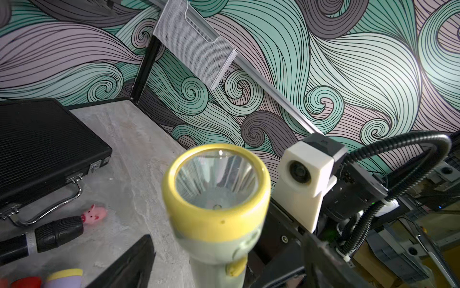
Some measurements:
Input: The small pink pig at 95,214: nearer than 210 mm to the end effector's fingertips? Yes or no?
Output: No
